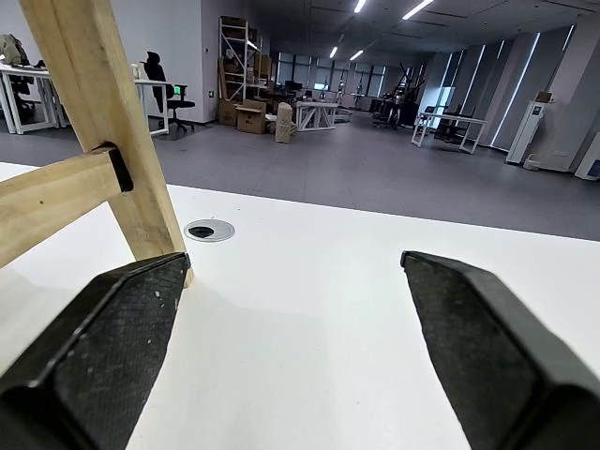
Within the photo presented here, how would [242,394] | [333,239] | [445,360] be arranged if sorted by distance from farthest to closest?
[333,239] → [242,394] → [445,360]

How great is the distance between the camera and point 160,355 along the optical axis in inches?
3.19

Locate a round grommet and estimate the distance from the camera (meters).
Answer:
(208,232), 0.336 meters

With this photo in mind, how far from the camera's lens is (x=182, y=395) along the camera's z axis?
165mm

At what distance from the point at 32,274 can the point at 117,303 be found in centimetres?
25.2

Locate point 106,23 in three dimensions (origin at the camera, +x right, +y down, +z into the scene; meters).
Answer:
(-0.095, -0.109, 0.140)

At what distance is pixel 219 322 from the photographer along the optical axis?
217mm

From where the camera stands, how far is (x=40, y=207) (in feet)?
0.40

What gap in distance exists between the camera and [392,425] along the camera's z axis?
0.17m

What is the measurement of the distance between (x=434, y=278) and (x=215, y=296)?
0.20 meters

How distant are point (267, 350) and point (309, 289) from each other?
80 mm

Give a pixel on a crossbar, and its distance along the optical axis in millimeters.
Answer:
(52, 201), 127 millimeters

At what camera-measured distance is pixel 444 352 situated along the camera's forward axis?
0.07 meters

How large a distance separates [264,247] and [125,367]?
25.7 centimetres

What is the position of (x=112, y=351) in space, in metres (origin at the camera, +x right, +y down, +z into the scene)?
(-0.040, 0.023, 0.061)

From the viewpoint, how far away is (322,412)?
16.7 cm

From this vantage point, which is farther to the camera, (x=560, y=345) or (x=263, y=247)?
(x=263, y=247)

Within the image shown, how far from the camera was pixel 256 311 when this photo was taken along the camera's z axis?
232mm

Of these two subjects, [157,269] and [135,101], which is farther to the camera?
[135,101]
